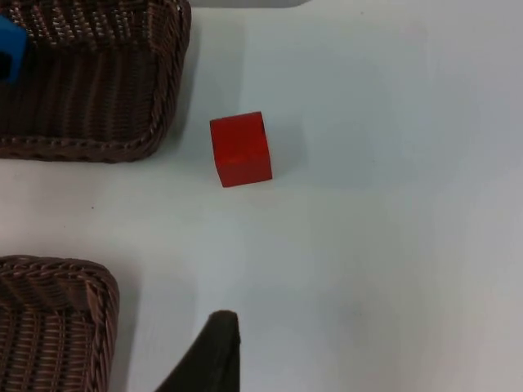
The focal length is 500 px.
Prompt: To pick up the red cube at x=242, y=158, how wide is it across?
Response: Maybe 4.8 centimetres.

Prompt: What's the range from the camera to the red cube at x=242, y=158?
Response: I'd say 44.1 centimetres.

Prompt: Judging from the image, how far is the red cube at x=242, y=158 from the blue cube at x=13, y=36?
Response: ~23.6 centimetres

